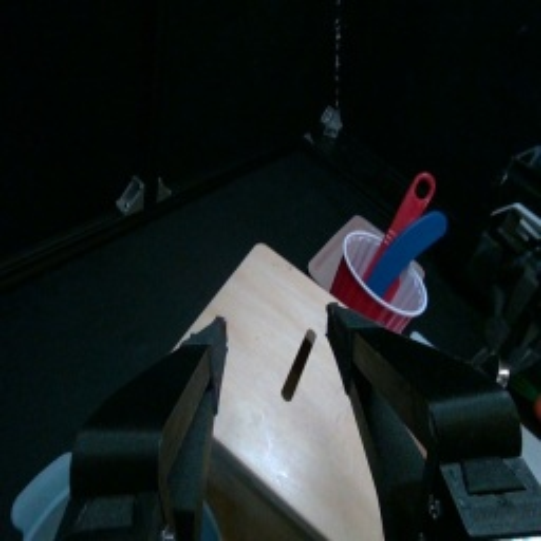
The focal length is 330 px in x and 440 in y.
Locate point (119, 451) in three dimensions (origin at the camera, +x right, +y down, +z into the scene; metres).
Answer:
(-0.028, 0.025, 0.061)

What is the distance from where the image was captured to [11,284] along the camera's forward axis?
32.8cm

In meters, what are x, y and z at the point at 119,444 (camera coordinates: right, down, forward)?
(-0.028, 0.024, 0.061)

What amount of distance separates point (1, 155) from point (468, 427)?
38.4cm

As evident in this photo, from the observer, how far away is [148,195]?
44.4 cm

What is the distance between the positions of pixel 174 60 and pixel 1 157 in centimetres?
20.2

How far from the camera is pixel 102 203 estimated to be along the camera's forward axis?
16.00 inches

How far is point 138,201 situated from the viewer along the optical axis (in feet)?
1.42

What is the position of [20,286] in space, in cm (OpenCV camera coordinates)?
(-25.6, 1.1, 33.5)

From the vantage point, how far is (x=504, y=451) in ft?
0.20

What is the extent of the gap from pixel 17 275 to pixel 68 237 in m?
0.06

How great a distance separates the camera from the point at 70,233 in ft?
1.24

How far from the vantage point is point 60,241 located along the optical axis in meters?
0.37

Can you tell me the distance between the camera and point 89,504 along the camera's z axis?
61 millimetres

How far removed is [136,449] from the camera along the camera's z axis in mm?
61
